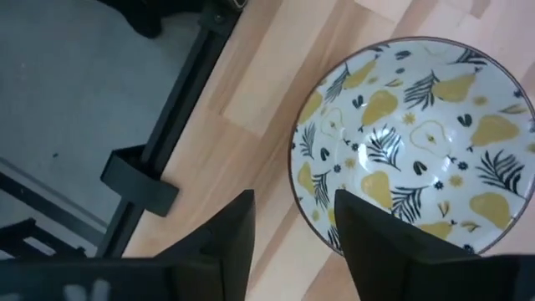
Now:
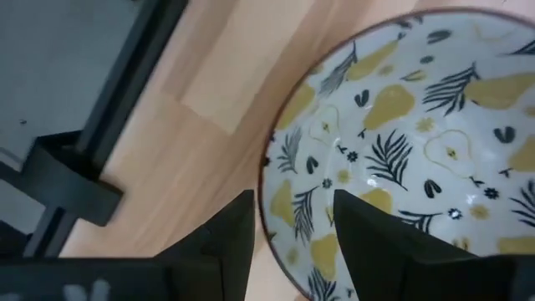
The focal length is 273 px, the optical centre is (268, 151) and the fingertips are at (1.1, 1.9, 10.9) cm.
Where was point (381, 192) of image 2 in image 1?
[380, 173]
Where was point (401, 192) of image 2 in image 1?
[396, 172]
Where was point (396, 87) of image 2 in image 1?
[383, 91]
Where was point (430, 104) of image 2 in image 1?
[409, 103]
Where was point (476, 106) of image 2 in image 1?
[442, 101]
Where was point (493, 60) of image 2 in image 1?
[443, 68]
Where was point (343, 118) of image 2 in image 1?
[345, 117]
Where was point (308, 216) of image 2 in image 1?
[324, 191]
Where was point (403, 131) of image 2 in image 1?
[392, 125]
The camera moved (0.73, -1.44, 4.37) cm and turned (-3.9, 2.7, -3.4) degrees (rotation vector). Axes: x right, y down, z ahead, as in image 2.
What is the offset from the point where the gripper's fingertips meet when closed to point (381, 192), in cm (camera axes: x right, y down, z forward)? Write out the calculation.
In image 1: (380, 173)
Lens distortion: small
Without the rotation = (380, 173) rotated by (3.9, -2.7, 3.4) degrees = (364, 160)
Shift in y = 160 - 192 = -32 px
Pixels from centre = 160 - 151 = 9 px
Depth = (focal length · move down - pixels from centre · move ahead) / shift = (273 · (-1.44) - 9 · 4.37) / (-32) = (-393.12 - 39.33) / (-32) = -432.45 / (-32) = 13.5 cm
Right of the camera = (x - centre x) · depth / focal length = (381 - 268) · 13.5 / 273 = 5.6 cm
Down from the camera = (y - centre y) · depth / focal length = (192 - 151) · 13.5 / 273 = 2.0 cm
From the fingertips = (right, down, depth) - fingertips = (5.6, 2.0, 13.5) - (1.1, 1.9, 10.9) = (4.5, 0.1, 2.6) cm
Is that point where the fingertips would close? no
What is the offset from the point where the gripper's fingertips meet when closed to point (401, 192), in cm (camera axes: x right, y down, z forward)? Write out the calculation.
In image 1: (396, 172)
Lens distortion: small
Without the rotation = (396, 172) rotated by (3.9, -2.7, 3.4) degrees = (379, 160)
Shift in y = 160 - 192 = -32 px
Pixels from centre = 160 - 151 = 9 px
Depth = (focal length · move down - pixels from centre · move ahead) / shift = (273 · (-1.44) - 9 · 4.37) / (-32) = (-393.12 - 39.33) / (-32) = -432.45 / (-32) = 13.5 cm
Right of the camera = (x - centre x) · depth / focal length = (401 - 268) · 13.5 / 273 = 6.6 cm
Down from the camera = (y - centre y) · depth / focal length = (192 - 151) · 13.5 / 273 = 2.0 cm
From the fingertips = (right, down, depth) - fingertips = (6.6, 2.0, 13.5) - (1.1, 1.9, 10.9) = (5.5, 0.1, 2.6) cm
Is that point where the fingertips would close? no
